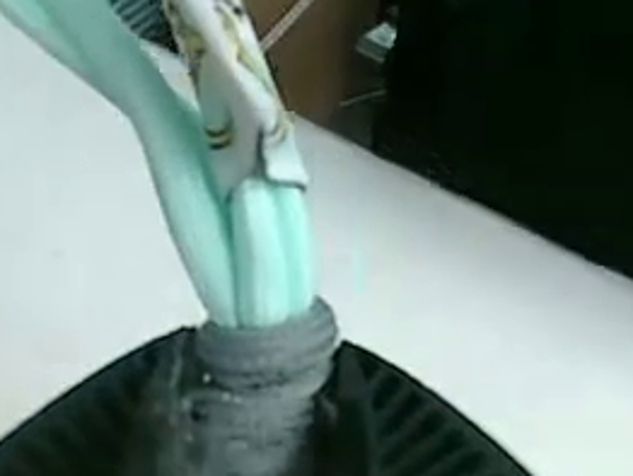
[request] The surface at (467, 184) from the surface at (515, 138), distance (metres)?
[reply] 0.059
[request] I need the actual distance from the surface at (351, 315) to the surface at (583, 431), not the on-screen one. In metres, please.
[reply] 0.120
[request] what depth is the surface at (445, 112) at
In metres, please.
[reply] 0.774
